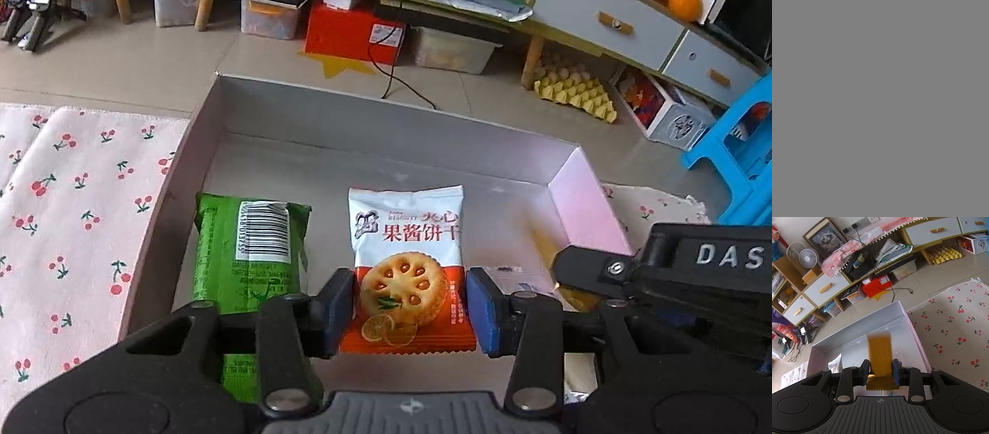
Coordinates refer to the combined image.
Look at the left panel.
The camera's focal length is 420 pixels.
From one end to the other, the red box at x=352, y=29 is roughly 223 millimetres.
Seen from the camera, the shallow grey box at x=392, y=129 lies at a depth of 258 millimetres.
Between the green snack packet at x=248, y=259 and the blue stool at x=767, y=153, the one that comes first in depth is the green snack packet.
